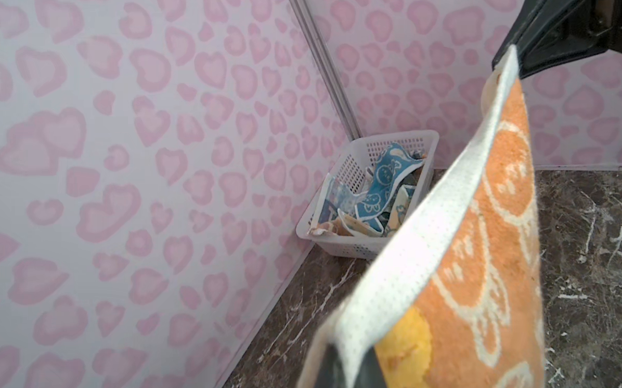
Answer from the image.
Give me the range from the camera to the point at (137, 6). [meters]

0.618 meters.

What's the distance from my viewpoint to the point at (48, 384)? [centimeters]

56.7 centimeters.

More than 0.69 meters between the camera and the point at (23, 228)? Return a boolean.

False

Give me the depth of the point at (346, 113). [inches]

39.7 inches.

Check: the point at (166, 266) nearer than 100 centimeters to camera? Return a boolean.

True

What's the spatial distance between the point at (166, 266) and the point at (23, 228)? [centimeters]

21.4 centimeters.

